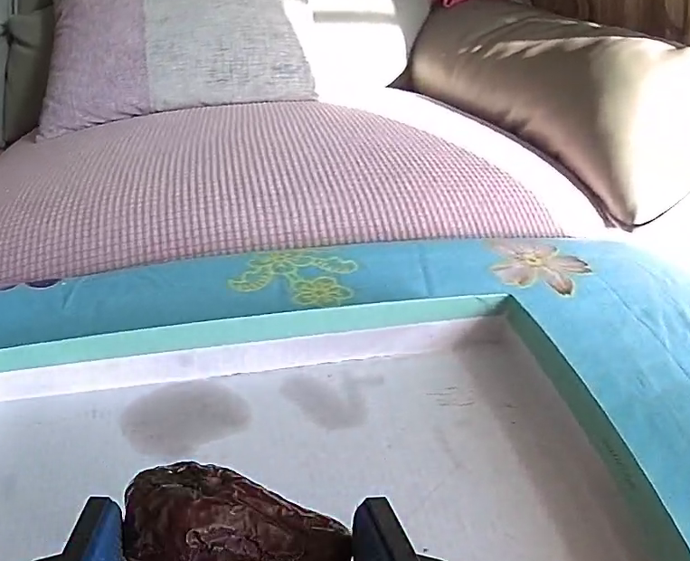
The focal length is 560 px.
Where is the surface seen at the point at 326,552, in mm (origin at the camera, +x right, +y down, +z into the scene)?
(-3, 60, 113)

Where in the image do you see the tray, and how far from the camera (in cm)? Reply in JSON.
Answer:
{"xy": [235, 339], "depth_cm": 26.3}

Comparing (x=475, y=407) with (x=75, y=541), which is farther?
(x=475, y=407)

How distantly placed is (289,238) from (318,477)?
0.773 ft

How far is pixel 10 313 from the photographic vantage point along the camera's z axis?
12.14 inches

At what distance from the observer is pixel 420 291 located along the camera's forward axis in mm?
341

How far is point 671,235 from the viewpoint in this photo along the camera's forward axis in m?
0.485

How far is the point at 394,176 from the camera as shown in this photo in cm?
49.6

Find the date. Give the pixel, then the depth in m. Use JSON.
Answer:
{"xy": [226, 544], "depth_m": 0.106}

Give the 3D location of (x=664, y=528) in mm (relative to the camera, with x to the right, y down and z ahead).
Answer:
(128, 86, 172)

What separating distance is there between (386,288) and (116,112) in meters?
0.507

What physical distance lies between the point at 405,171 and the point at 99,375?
1.124ft

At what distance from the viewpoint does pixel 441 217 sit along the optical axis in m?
0.459

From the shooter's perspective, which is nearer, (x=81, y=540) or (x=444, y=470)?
(x=81, y=540)

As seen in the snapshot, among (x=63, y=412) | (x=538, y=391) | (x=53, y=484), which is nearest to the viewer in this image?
(x=53, y=484)

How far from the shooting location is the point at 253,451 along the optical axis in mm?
228

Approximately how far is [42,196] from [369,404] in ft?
1.256

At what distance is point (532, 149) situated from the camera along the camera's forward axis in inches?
23.34

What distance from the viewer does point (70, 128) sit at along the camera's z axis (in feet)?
2.153
